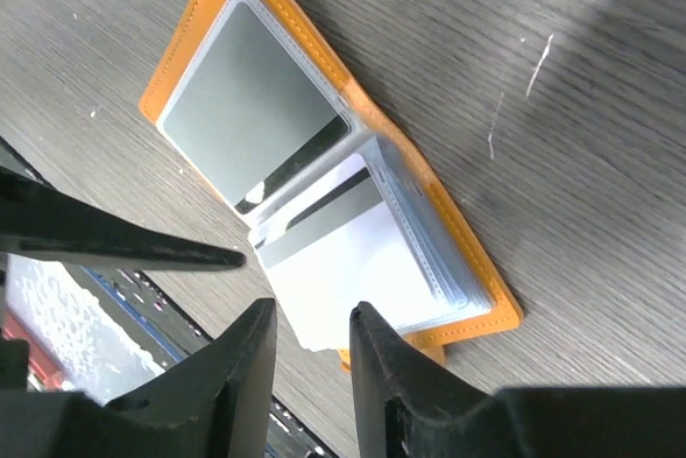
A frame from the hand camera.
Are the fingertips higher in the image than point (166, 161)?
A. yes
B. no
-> B.
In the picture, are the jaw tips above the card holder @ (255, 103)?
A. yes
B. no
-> B.
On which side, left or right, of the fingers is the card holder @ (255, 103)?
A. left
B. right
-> A.
